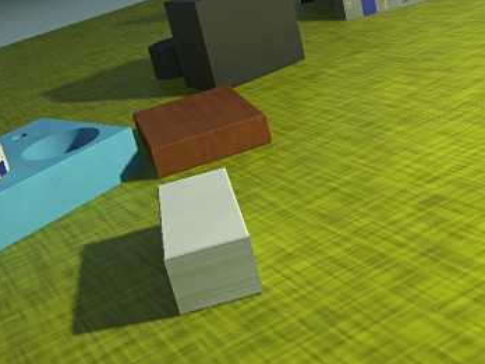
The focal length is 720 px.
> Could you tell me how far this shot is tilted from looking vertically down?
68 deg
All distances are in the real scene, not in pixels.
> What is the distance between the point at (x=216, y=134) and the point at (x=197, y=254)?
6.3 inches
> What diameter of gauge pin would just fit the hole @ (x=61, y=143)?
2.0 inches
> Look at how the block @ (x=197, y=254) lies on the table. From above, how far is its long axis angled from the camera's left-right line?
82 deg
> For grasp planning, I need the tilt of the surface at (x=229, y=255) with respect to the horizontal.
90 deg
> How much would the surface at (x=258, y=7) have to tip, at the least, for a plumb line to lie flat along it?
0 deg
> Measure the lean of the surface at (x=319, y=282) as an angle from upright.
90 deg
